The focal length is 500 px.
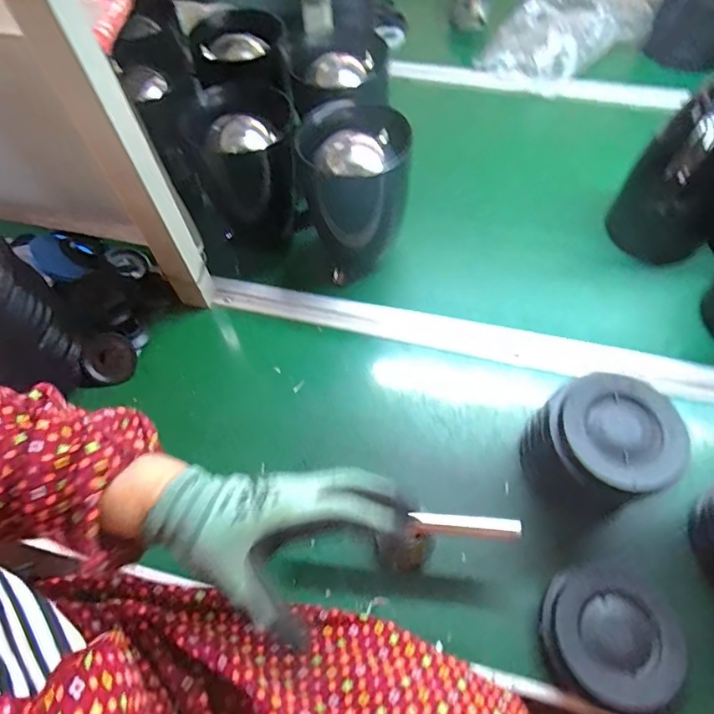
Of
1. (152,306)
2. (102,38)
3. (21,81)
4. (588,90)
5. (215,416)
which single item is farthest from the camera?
(588,90)

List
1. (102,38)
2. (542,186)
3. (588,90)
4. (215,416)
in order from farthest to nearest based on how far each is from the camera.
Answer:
(588,90), (542,186), (215,416), (102,38)

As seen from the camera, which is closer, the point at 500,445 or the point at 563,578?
the point at 563,578

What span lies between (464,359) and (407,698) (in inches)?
14.35

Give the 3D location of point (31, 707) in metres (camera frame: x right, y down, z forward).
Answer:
(-0.126, 0.136, 0.193)

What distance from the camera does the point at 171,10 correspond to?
729 millimetres

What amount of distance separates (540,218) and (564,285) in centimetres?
10.9

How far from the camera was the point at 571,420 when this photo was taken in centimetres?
46.5

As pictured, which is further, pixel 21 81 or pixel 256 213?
pixel 256 213

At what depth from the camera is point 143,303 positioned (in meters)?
0.663

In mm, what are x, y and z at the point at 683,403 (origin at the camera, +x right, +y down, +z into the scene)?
(371, 53, 566)

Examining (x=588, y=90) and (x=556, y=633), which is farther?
(x=588, y=90)

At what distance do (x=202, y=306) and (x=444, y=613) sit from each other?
467mm

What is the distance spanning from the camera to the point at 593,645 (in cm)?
43.5

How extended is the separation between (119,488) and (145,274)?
0.416 meters

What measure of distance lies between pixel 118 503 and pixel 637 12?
43.62 inches

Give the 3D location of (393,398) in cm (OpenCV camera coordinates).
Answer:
(4.3, 4.9, 59.3)

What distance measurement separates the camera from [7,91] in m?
0.479

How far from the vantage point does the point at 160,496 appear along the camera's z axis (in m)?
0.335

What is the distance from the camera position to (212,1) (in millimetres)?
869

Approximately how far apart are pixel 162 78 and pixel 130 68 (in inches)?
1.53

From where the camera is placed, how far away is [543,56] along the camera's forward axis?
2.773ft

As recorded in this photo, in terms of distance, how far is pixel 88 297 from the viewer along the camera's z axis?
64.9 centimetres
